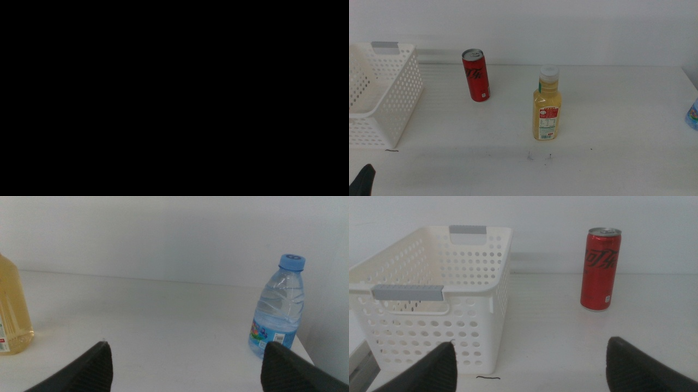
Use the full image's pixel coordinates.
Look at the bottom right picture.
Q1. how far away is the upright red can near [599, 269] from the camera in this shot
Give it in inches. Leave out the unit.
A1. 16.3

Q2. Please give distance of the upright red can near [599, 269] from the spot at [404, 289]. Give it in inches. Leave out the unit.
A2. 11.8

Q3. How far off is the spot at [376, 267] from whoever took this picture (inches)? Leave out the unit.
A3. 13.1

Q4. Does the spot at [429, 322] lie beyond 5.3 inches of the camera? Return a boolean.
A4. true

